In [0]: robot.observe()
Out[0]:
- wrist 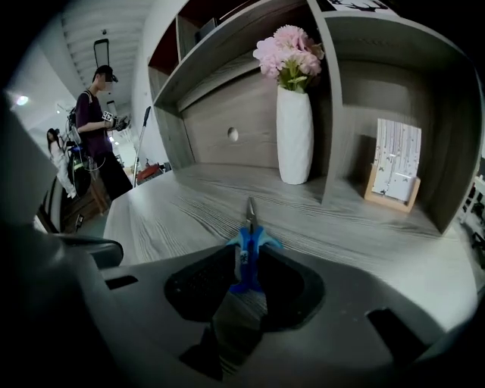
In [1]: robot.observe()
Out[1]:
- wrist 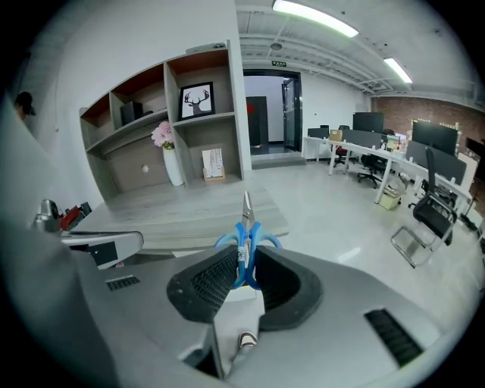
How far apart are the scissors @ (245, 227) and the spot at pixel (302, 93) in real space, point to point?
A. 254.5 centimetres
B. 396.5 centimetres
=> B
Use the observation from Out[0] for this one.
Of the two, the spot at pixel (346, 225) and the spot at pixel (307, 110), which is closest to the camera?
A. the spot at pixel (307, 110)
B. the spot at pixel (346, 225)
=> B
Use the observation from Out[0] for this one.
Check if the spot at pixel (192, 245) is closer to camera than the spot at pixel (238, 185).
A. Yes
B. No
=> A
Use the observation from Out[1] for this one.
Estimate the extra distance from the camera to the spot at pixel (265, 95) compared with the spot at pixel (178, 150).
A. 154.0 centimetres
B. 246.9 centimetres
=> B
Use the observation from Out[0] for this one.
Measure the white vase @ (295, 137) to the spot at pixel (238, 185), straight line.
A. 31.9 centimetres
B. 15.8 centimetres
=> B
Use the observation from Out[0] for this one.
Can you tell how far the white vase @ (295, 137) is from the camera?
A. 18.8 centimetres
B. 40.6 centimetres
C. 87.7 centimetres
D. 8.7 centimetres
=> A
